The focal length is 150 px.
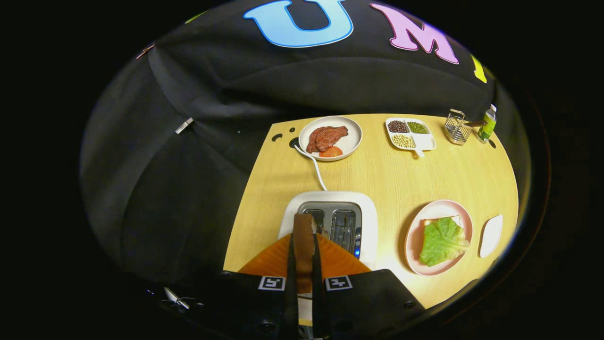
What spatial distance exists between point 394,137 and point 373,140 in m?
0.070

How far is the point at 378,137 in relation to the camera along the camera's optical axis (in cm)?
44.9

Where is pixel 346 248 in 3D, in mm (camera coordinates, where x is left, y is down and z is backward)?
(-48, 99, -161)

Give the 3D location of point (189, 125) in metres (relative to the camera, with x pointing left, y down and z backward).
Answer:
(0.563, -0.280, -0.548)

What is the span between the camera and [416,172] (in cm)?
34.5

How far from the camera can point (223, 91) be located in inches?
19.03

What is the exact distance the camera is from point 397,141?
0.400m

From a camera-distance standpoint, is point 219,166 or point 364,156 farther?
point 219,166

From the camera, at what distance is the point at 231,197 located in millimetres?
788

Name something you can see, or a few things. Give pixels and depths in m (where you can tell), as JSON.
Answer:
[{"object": "green lettuce leaf", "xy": [442, 241]}, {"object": "round pink plate", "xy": [439, 210]}, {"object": "white two-slot toaster", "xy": [330, 222], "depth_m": 0.188}, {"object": "pale wooden table", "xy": [401, 179], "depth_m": 0.350}]

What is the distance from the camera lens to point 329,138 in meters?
0.464

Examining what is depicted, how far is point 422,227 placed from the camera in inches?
10.02

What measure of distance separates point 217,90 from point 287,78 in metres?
0.307

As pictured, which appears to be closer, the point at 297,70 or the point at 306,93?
the point at 297,70

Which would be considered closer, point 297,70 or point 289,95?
point 297,70

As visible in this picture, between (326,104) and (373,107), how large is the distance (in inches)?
7.48

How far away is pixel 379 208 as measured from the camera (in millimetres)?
328
